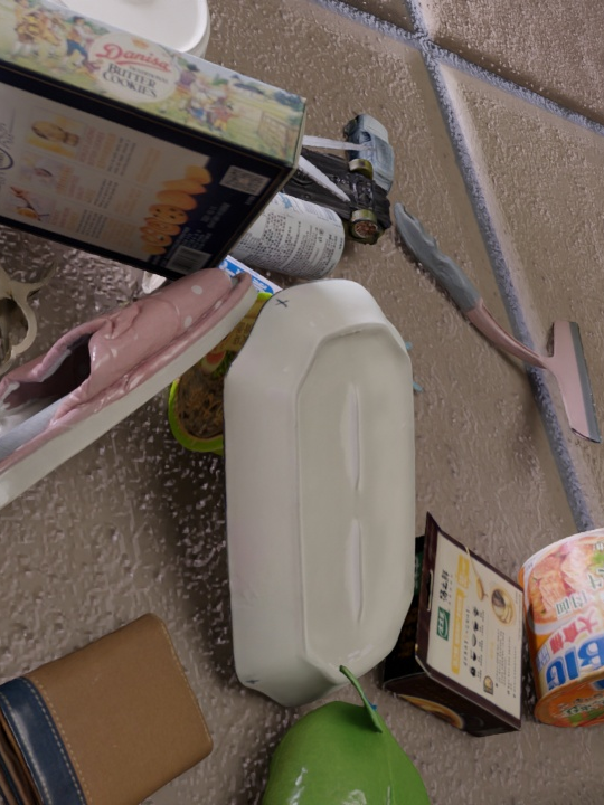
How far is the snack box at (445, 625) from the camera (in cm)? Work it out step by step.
Edges: (431, 513), (431, 713)
Physical size ≈ 14.1 cm
Apparent size = 713 − 513 = 200 px
Focal length ≈ 1030 px
Depth = focal length × physical size ÷ apparent size = 1030 × 14.1 ÷ 200 = 72.6 cm
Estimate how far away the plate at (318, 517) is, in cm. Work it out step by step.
Edges: (318, 280), (318, 698)
Physical size ≈ 25.2 cm
Apparent size = 698 − 280 = 418 px
Depth = focal length × physical size ÷ apparent size = 1030 × 25.2 ÷ 418 = 62.1 cm
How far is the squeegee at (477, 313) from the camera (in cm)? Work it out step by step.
Edges: (391, 214), (600, 436)
Physical size ≈ 28.3 cm
Apparent size = √((600 − 391)² + (436 − 214)²) = 305 px
Depth = focal length × physical size ÷ apparent size = 1030 × 28.3 ÷ 305 = 95.6 cm
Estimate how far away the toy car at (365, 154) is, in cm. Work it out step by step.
Edges: (360, 113), (385, 194)
Physical size ≈ 7.7 cm
Apparent size = √((385 − 360)² + (194 − 113)²) = 85 px
Depth = focal length × physical size ÷ apparent size = 1030 × 7.7 ÷ 85 = 93.3 cm
